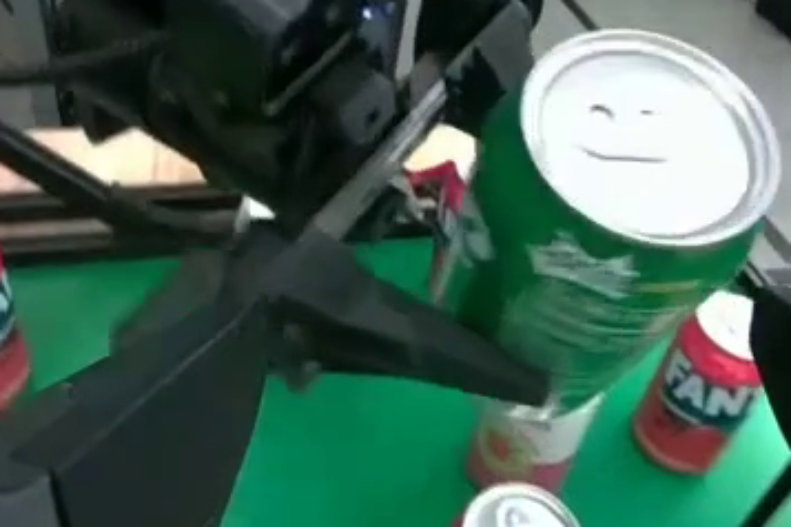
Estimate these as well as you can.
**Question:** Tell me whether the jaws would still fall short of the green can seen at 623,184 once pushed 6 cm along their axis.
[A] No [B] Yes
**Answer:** A

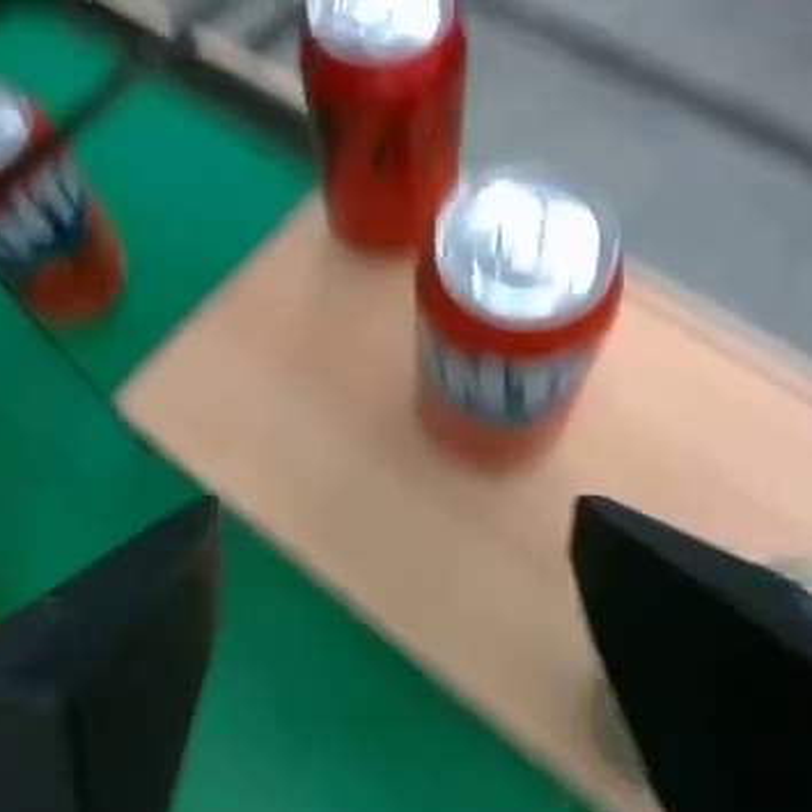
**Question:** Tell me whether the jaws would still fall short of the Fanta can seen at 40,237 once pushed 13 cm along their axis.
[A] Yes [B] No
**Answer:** A

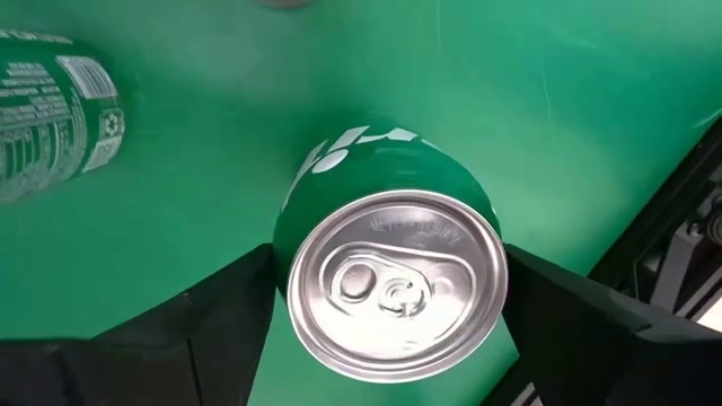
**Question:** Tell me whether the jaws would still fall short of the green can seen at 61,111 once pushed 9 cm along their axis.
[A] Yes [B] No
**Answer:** B

